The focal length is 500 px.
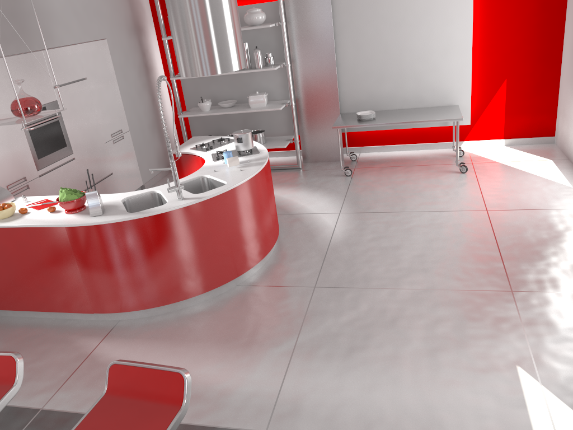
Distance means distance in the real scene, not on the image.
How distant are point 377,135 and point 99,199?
4530mm

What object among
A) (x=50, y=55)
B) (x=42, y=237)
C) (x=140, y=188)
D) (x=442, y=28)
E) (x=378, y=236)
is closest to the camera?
(x=42, y=237)

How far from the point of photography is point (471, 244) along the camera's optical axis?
14.5 feet

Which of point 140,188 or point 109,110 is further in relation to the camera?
point 140,188

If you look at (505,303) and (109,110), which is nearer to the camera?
(505,303)

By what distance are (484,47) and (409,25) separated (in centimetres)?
105

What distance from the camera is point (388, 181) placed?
6.13 meters

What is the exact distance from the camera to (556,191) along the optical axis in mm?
5232

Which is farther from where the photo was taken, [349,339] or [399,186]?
[399,186]

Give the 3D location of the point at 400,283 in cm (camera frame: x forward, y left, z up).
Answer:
(398, -91, -55)

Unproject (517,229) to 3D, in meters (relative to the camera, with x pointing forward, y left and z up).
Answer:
(4.58, -2.13, -0.13)

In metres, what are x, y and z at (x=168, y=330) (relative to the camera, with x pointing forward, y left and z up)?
(3.79, 0.90, -0.88)

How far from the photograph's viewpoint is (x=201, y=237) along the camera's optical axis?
153 inches

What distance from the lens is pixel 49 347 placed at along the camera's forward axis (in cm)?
377

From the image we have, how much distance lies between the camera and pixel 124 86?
654 cm

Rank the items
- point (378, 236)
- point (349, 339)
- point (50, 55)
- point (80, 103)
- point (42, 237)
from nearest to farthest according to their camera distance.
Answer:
point (349, 339), point (42, 237), point (378, 236), point (50, 55), point (80, 103)

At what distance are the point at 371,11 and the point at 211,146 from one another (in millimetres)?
2862

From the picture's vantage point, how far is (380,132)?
282 inches

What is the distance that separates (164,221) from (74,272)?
2.74 ft

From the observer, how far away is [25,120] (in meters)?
3.45

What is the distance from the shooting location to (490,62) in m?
6.46

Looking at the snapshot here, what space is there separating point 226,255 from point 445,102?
398cm

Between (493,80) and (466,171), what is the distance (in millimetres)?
1458
